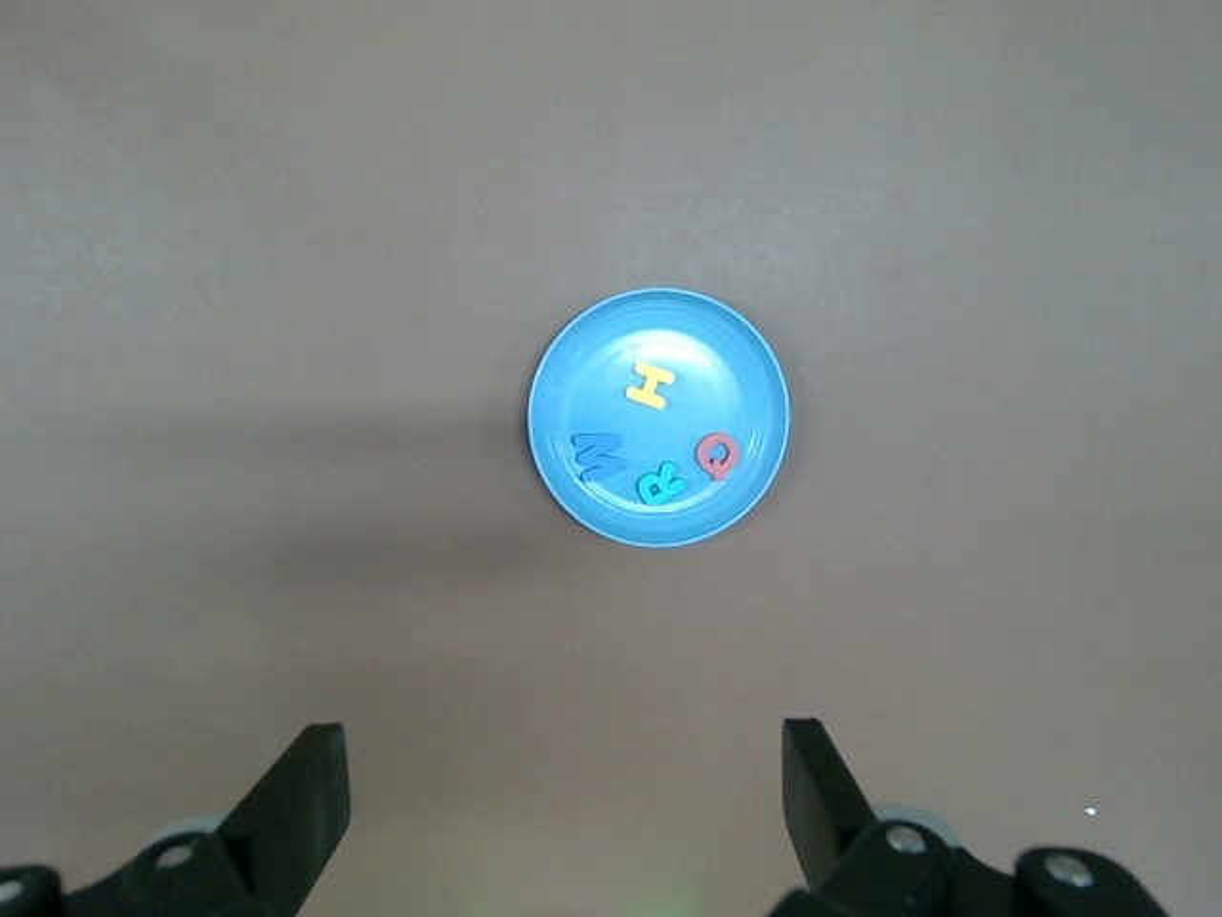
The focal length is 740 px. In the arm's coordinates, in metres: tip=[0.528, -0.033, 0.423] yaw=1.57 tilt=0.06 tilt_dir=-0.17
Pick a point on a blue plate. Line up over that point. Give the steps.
Blue plate: at (659, 400)
Spot straight below the gripper: (601, 443)
Error right in the picture ~ 0.046 m
Error up in the picture ~ 0.033 m
Picture right, in the arm's axes = (cos(yaw), sin(yaw)) = (cos(1.57), sin(1.57)) = (0.001, 1.000)
Picture up, in the arm's axes = (-sin(yaw), cos(yaw)) = (-1.000, 0.001)
Move = error right * picture right + error up * picture up = 0.046 * (0.001, 1.000) + 0.033 * (-1.000, 0.001) = (-0.033, 0.046) m
Target = tip + move = (0.528, -0.033) + (-0.033, 0.046) = (0.495, 0.013) m
Distance to move = sqrt((-0.033)**2 + 0.046**2) = 0.057 m
Lined up before the move (within 0.02 m)? 0.057 >= 0.02, so no
